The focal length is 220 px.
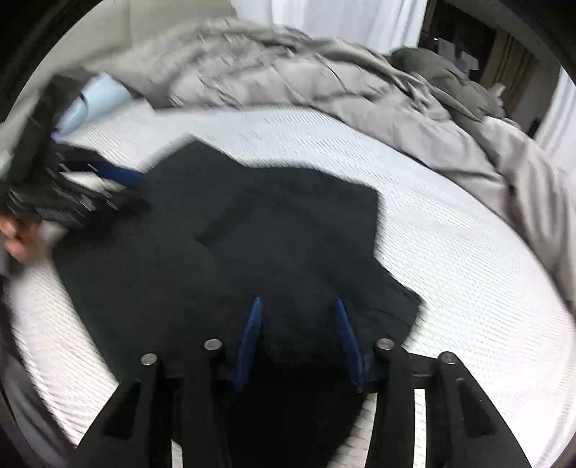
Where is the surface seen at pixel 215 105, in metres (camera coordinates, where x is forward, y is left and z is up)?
(0.395, 0.176, 0.314)

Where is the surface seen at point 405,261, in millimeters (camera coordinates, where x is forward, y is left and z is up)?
(194, -107, -14)

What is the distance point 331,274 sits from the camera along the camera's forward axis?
0.18m

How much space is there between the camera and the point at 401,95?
35.5 cm

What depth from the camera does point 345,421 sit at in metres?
0.11

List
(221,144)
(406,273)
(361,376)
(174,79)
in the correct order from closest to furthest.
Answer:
(361,376) < (406,273) < (221,144) < (174,79)

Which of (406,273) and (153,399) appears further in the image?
(406,273)

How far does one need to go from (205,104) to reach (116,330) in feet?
1.54

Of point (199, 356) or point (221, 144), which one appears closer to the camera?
point (199, 356)

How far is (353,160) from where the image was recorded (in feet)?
0.99

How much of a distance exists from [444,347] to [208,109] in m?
0.57

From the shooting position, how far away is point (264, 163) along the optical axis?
26.2 cm

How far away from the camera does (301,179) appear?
24.4 cm

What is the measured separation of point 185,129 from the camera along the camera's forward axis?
32.2 centimetres

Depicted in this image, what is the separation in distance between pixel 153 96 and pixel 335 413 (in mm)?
665

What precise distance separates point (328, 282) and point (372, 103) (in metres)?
0.41

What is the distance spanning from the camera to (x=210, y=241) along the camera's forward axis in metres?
0.19

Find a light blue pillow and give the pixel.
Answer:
(93, 97)
